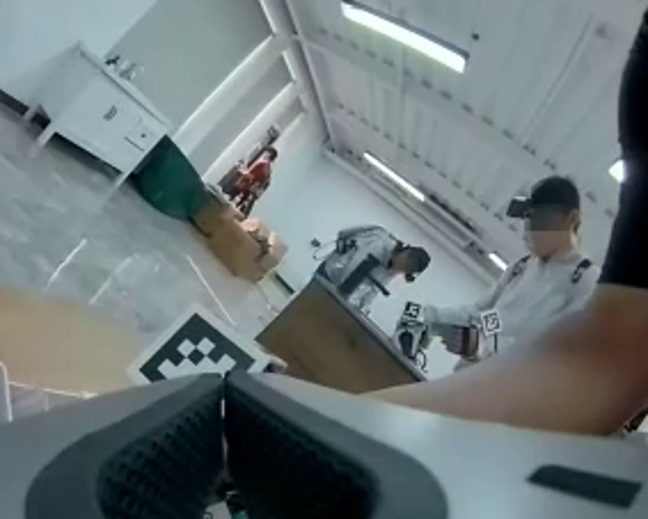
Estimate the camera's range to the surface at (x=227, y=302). 2.93 m
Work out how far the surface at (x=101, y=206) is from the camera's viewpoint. 2.10 m
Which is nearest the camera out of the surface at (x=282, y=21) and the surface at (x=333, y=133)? the surface at (x=282, y=21)
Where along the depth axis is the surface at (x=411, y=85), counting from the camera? 3.58 m
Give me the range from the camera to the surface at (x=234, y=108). 4.15 m
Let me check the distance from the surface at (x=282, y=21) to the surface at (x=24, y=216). 3.89 m
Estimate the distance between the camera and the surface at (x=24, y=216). 1.20 m
